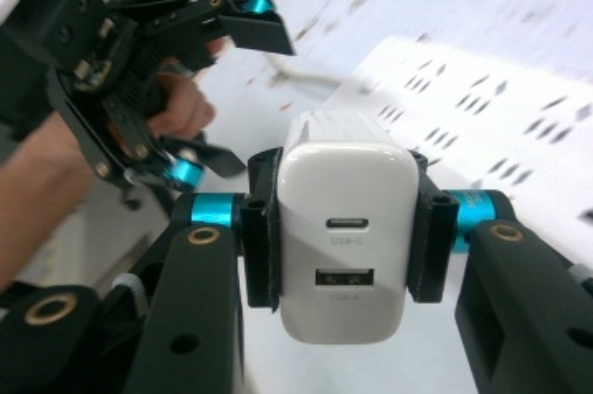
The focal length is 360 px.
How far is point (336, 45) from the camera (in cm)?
36.0
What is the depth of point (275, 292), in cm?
9.4
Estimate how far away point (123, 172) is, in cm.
19.0
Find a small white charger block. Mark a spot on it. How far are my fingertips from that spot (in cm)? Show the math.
Where the fingertips would meet: at (333, 218), depth ≈ 11.2 cm
Small white charger block: at (347, 172), depth ≈ 8.4 cm
Ahead = object depth - fingertip depth = 8.4 - 11.2 = -2.8 cm
Right of the fingertips ≈ 0.1 cm
Down from the fingertips ≈ -1.2 cm
Distance = sqrt(ahead^2 + right^2 + down^2) = sqrt((-2.8)^2 + 0.1^2 + (-1.2)^2) = 3.0 cm
